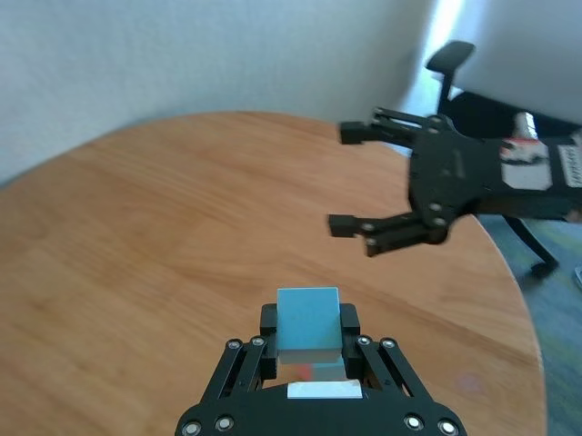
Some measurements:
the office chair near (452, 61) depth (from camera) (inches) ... 39
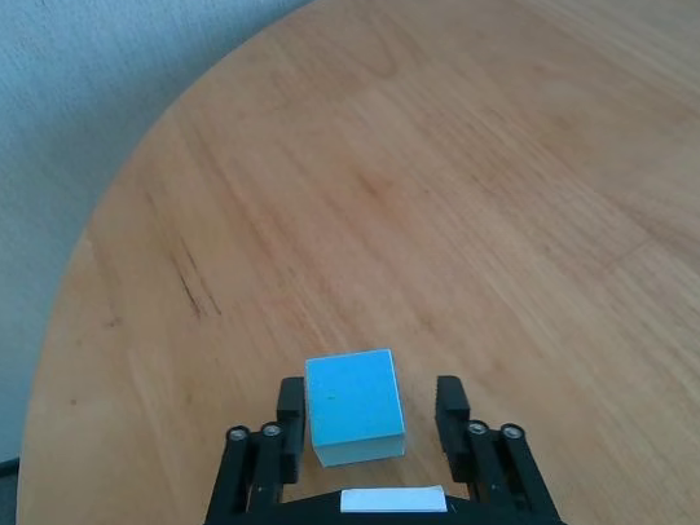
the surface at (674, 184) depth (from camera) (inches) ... 10
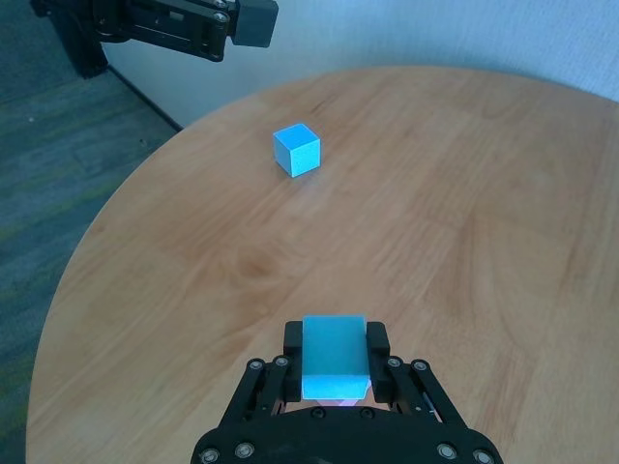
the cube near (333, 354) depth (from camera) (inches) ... 6
